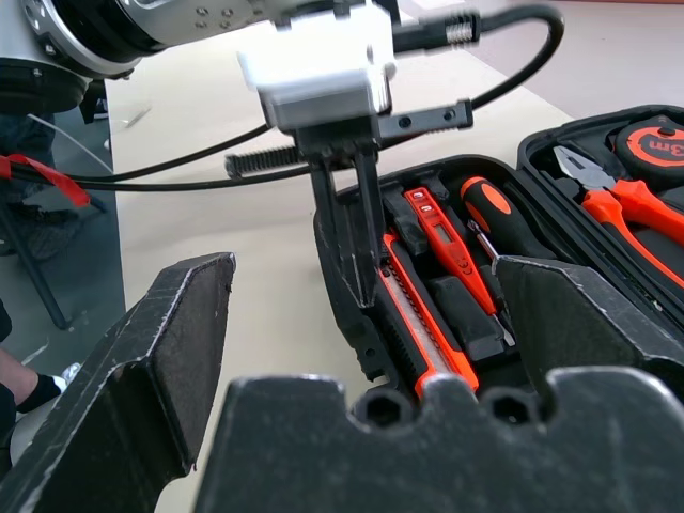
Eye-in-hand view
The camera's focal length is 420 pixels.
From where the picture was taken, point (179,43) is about 23.8cm away.
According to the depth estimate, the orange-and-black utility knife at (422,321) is 22.3cm from the camera.
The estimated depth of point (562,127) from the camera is 30.5cm.
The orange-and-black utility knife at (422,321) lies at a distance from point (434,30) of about 13.8cm.
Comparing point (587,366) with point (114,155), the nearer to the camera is point (587,366).
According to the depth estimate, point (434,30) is 13.8cm from the camera.
